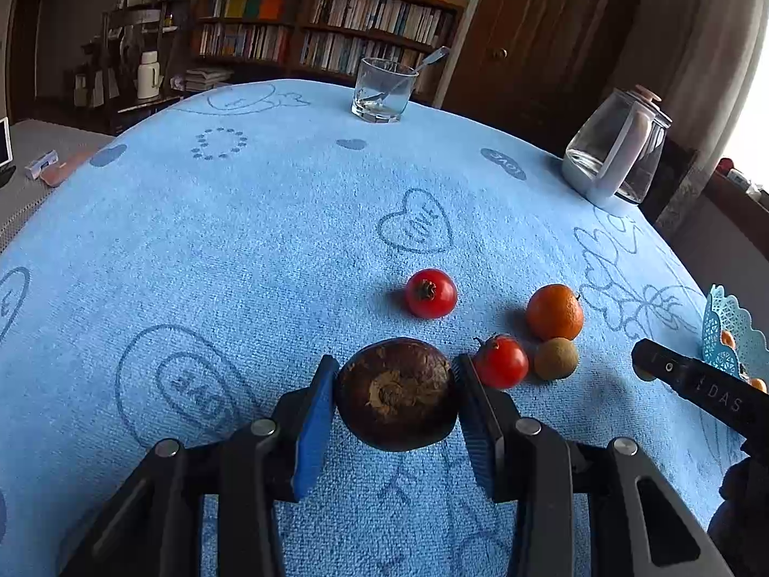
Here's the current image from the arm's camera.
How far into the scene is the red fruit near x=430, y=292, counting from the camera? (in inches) Approx. 6.7 inches
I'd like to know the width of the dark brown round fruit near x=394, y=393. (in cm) Approx. 3.8 centimetres
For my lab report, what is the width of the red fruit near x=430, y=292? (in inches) Approx. 1.1 inches
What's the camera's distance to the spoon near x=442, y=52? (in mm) Approx. 319 millimetres
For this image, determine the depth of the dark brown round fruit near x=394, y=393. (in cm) Approx. 9.9 centimetres
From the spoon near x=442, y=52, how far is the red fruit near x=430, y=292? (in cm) Approx. 30.7 centimetres
